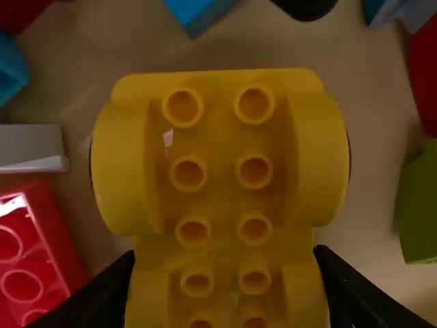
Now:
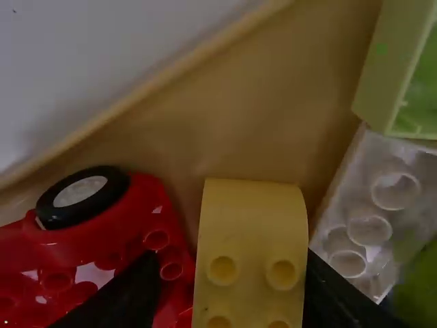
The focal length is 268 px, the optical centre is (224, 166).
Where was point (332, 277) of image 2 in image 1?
on the gripper
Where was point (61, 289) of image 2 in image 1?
moved
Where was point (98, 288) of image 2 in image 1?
on the gripper
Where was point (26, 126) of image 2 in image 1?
out of view
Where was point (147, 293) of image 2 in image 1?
on the gripper
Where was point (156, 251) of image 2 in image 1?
on the gripper
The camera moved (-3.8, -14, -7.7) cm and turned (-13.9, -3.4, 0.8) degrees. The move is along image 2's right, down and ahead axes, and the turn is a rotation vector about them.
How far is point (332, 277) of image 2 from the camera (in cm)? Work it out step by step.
Same point in image 1: it moves with the camera, so can't triangulate
Estimated depth ≈ 6.9 cm
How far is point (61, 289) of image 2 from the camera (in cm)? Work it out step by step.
Same point in image 1: it moved, so can't triangulate
Estimated depth ≈ 7.5 cm
